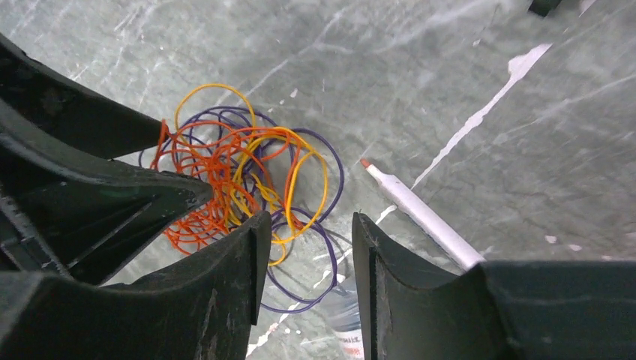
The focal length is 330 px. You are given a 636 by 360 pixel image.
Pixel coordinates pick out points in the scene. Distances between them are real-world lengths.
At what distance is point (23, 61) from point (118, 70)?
0.167 m

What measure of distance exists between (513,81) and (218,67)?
0.201 m

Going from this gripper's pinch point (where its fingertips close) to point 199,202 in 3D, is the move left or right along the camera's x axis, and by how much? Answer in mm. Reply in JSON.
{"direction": "left", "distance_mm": 66}

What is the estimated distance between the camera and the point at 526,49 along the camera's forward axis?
167 mm

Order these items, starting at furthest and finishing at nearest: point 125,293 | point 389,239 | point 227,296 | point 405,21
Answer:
point 405,21, point 389,239, point 227,296, point 125,293

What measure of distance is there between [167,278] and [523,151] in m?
0.175

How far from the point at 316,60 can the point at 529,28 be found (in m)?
0.122

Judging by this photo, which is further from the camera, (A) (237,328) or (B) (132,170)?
(B) (132,170)

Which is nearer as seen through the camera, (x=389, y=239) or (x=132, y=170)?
(x=389, y=239)

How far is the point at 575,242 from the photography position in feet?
0.532

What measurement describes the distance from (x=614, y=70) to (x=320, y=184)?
0.165 m

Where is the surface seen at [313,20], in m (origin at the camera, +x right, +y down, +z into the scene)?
(-0.007, -0.105, 0.216)

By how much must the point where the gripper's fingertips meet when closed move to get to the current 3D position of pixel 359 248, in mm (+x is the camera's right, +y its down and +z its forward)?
(18, 6, -37)

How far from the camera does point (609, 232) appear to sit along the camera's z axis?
0.157 m

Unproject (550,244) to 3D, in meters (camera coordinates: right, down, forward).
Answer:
(0.117, 0.034, 0.167)

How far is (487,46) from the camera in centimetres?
17.5

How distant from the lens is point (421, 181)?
192 mm

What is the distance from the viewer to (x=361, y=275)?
110 millimetres

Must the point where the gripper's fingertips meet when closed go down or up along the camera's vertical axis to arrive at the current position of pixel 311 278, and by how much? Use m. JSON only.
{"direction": "down", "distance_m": 0.051}

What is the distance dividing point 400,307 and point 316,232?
0.169 meters

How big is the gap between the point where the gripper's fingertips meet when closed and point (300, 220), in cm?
7.4

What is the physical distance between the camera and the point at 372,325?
8.6 centimetres

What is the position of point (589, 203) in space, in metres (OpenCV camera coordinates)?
(0.131, 0.012, 0.159)

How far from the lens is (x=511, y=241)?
0.174 m

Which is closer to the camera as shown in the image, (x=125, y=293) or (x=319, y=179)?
(x=125, y=293)

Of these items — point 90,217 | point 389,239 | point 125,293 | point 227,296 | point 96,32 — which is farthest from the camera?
point 96,32

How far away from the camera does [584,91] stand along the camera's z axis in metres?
0.158
